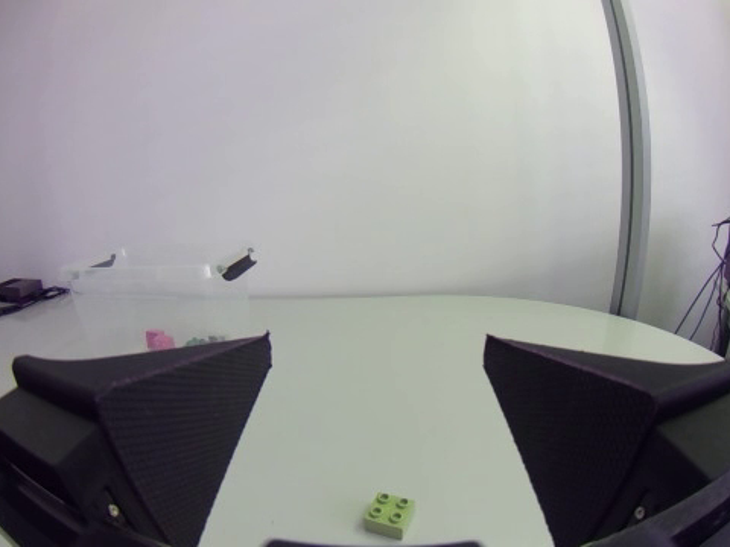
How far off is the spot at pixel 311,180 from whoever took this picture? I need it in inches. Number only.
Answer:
30.1
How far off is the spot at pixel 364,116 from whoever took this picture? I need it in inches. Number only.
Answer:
28.7
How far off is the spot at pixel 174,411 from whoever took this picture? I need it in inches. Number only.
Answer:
2.5
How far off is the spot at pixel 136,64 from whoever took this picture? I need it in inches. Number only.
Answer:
26.5
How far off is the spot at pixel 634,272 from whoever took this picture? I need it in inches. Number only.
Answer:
21.7
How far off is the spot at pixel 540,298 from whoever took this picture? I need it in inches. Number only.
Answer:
32.9
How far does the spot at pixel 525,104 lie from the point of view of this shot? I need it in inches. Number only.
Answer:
28.0
